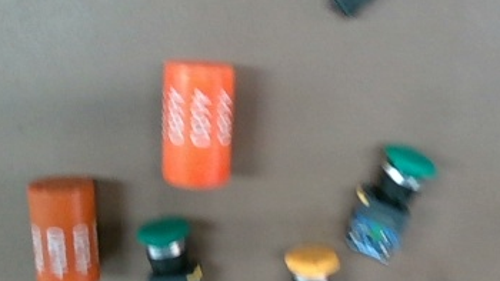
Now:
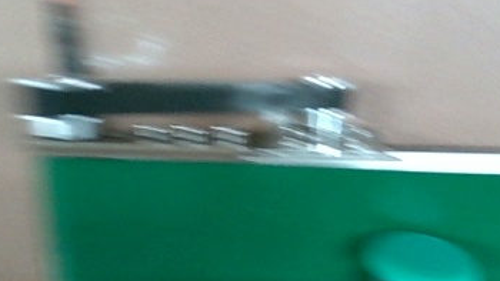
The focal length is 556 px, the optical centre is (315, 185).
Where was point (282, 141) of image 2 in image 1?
out of view
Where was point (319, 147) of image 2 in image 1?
out of view
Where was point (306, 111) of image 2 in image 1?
out of view
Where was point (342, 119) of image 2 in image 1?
out of view
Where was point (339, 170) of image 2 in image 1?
out of view
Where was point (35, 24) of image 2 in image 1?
out of view
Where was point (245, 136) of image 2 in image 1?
out of view
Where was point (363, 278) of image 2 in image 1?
out of view
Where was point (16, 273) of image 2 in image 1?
out of view
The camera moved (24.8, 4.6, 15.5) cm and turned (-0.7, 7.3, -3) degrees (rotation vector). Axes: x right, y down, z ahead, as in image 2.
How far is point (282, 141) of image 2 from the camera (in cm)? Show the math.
Same point in image 1: out of view, so can't triangulate
Estimated depth ≈ 21.7 cm
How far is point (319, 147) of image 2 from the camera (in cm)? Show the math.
Same point in image 1: out of view, so can't triangulate
Estimated depth ≈ 22.0 cm
